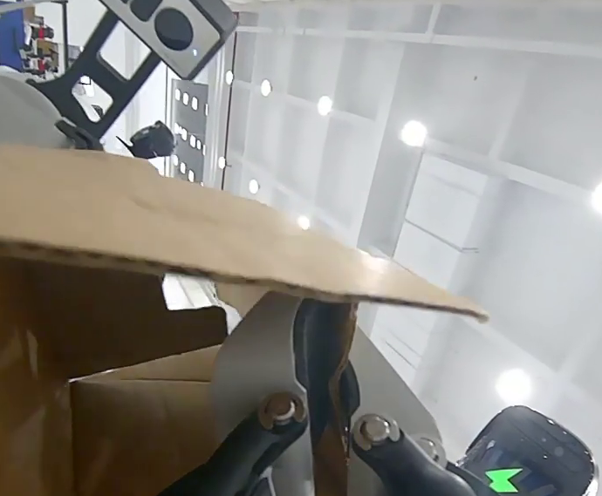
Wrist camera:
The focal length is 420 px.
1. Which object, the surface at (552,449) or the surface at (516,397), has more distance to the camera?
The surface at (516,397) is further away.
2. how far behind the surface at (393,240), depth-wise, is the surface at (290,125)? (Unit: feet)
Something like 7.1 ft.
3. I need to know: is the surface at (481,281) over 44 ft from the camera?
Nope.
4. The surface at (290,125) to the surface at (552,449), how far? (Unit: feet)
Looks like 39.5 ft.
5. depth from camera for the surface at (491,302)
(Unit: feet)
Roughly 26.8 ft.
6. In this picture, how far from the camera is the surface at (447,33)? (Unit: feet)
Maybe 28.7 ft.
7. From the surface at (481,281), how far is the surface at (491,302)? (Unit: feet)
Close to 1.6 ft.
